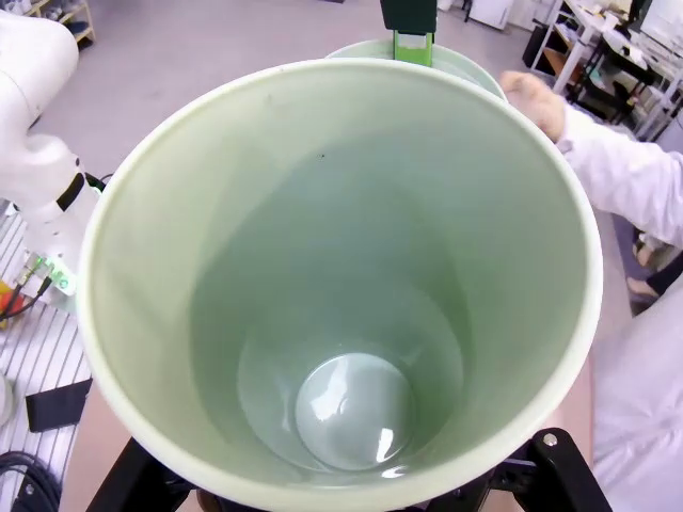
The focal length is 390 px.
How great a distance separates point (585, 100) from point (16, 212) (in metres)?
2.90

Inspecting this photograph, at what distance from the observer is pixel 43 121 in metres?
1.72

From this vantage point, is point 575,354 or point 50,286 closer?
point 575,354

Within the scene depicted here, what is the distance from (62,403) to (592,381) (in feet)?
2.44

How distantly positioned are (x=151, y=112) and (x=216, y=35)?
89.9cm

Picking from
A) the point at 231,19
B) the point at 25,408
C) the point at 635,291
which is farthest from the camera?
the point at 231,19

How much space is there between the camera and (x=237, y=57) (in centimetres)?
209.3

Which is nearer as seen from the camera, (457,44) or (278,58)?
(278,58)

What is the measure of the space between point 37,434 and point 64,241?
0.30 m

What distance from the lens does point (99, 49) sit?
2.12 m

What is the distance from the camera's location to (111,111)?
5.801 ft

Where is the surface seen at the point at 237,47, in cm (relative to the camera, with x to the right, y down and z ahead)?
(-70.7, -140.3, 215.6)

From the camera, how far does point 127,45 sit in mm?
2147

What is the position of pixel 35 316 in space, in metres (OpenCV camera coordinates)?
(-0.532, 0.088, 0.505)

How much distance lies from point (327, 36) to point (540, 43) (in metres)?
1.60

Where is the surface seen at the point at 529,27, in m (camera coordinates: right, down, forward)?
(1.703, -2.218, 2.846)

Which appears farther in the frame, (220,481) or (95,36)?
(95,36)

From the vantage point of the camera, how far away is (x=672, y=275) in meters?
1.36

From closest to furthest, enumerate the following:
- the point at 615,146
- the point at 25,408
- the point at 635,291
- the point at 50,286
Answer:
the point at 615,146 < the point at 25,408 < the point at 50,286 < the point at 635,291

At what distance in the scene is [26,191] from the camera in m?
0.36

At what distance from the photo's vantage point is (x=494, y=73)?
92.75 inches

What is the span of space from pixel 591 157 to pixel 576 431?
318 millimetres

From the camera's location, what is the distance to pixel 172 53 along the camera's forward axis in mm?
2091
